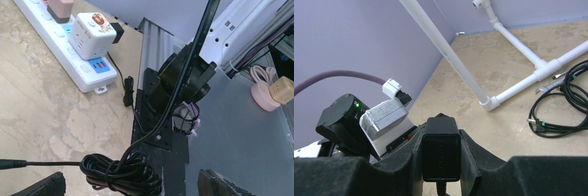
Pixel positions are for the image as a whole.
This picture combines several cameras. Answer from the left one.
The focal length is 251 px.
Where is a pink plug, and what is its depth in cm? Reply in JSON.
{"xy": [59, 3], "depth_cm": 44.8}
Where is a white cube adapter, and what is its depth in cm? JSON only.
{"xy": [92, 33], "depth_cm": 41.4}
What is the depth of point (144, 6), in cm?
64.8
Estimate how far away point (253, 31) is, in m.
0.663
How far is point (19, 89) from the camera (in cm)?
38.9
